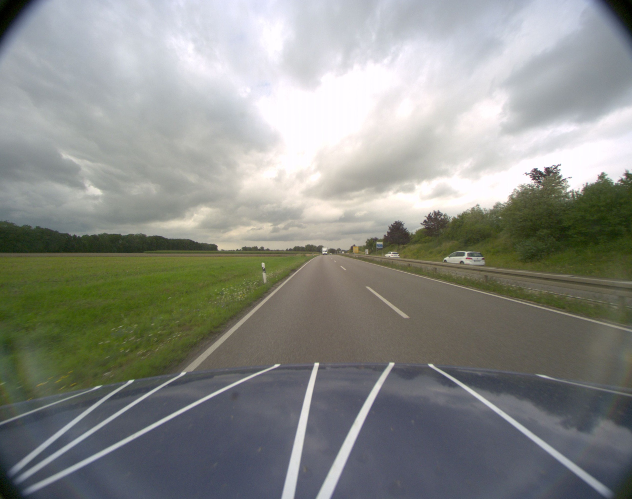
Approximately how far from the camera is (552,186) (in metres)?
21.5

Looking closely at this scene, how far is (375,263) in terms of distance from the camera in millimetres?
25259

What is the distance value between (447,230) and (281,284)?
180 feet

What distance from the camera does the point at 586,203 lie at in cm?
1870

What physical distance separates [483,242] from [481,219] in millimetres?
5275

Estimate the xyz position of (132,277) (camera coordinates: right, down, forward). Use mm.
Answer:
(-9209, 1269, 11038)

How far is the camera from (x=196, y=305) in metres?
7.58

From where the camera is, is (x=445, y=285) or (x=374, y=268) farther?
(x=374, y=268)

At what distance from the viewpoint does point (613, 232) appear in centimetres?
1789

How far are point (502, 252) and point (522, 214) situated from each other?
669 cm

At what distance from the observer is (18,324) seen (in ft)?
15.2

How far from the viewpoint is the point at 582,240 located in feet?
61.1

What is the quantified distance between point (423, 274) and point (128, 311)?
14312 mm

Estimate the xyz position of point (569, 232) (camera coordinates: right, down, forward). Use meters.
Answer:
(22.41, -1.77, 19.68)

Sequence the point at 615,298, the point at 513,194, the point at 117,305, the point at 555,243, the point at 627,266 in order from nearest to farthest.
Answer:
1. the point at 615,298
2. the point at 117,305
3. the point at 627,266
4. the point at 555,243
5. the point at 513,194

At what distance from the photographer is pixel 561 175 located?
24004mm

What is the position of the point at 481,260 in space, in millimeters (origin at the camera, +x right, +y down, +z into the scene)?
(13222, 703, 17866)

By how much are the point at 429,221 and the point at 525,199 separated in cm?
2312

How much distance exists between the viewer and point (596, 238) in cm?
1884

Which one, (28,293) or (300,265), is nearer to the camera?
(28,293)

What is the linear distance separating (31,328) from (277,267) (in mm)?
19169

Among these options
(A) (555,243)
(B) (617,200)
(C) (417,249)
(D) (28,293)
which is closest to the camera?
(D) (28,293)
